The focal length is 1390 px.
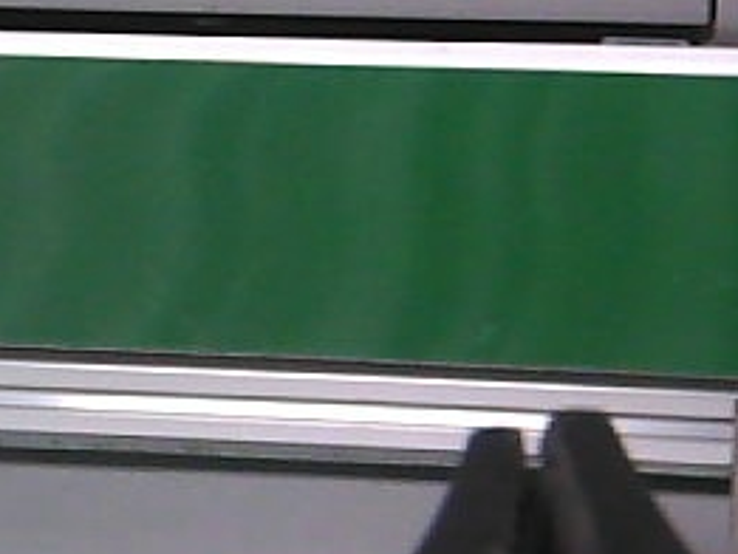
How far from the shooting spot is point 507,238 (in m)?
0.35

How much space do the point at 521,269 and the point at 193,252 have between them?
0.267ft

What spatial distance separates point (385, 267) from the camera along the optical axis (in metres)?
0.34

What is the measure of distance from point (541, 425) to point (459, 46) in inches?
13.19

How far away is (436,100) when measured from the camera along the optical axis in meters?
0.41

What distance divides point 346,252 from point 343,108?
77 millimetres

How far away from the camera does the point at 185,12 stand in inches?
25.22

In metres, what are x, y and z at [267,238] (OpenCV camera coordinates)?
(-0.025, -0.010, 0.356)

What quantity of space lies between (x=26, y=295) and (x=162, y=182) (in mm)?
56

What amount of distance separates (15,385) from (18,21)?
14.46 inches

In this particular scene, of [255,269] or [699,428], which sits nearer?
[699,428]

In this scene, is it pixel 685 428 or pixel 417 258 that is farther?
pixel 417 258

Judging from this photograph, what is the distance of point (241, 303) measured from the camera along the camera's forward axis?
0.33 meters

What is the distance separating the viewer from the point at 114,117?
416 mm

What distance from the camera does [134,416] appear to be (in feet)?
1.07

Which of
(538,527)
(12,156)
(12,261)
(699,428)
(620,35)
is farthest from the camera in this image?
(620,35)

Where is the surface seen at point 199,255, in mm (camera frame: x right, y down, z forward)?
(-41, -6, 351)

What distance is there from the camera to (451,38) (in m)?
0.62

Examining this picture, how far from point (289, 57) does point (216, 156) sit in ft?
0.75

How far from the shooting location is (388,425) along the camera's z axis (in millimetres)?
315

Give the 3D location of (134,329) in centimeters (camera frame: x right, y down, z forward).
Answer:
(-5.3, 1.1, 32.8)

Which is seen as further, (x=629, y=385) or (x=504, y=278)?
(x=504, y=278)

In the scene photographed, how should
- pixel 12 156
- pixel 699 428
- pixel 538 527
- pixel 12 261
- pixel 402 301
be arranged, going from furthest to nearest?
pixel 12 156
pixel 12 261
pixel 402 301
pixel 699 428
pixel 538 527
